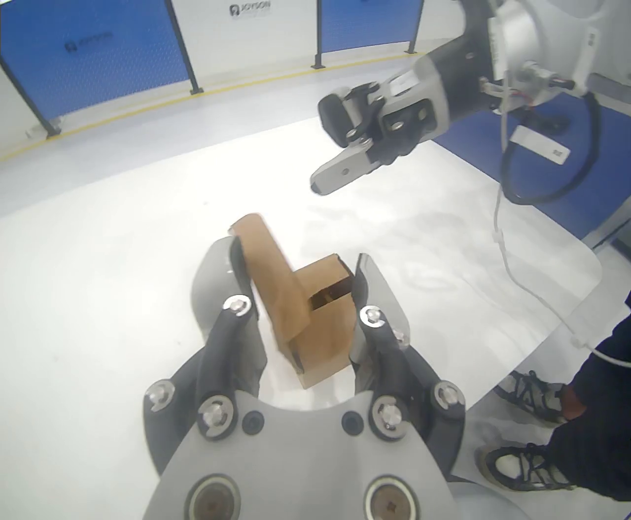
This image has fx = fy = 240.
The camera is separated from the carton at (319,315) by 0.154 metres.
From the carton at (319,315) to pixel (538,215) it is 0.432 metres.
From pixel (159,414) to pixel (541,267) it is 0.433 metres.
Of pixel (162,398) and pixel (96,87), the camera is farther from pixel (96,87).
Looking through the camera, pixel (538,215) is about 0.358 metres away.
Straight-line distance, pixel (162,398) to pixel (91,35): 3.158 metres.
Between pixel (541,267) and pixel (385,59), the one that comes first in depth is pixel (541,267).
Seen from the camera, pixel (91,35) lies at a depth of 1.753 metres.
